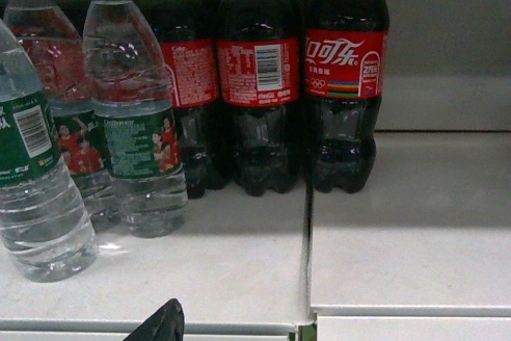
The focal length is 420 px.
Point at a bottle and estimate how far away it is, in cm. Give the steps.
Pixel: (346, 14)
Opposite edges: (305, 72), (382, 75)
Apparent size = sqrt((382 - 305)^2 + (75 - 72)^2) = 77 px
Physical size: about 7.1 cm
Depth = focal length * physical size / apparent size = 420 * 7.1 / 77 = 38.7 cm
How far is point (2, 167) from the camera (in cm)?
27.1
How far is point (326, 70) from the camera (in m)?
0.372
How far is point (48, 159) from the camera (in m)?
0.292
